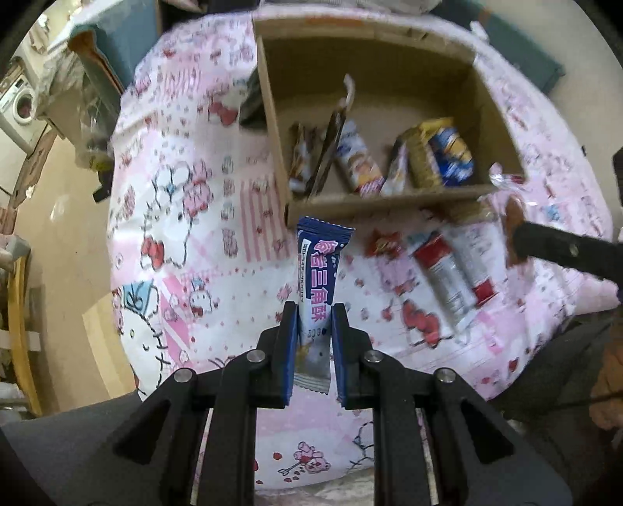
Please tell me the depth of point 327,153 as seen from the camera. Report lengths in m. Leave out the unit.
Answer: 0.202
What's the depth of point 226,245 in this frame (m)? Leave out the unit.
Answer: 0.229
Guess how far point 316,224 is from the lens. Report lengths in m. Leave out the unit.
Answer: 0.114
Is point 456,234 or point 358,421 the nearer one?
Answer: point 358,421
